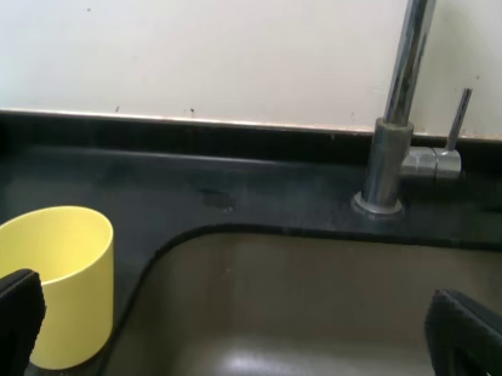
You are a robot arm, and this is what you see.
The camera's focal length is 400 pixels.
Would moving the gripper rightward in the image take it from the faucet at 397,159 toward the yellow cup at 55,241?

no

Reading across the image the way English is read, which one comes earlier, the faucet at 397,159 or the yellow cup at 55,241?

the yellow cup

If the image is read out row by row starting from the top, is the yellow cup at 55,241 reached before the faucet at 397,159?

no

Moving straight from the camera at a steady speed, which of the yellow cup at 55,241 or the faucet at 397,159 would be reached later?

the faucet

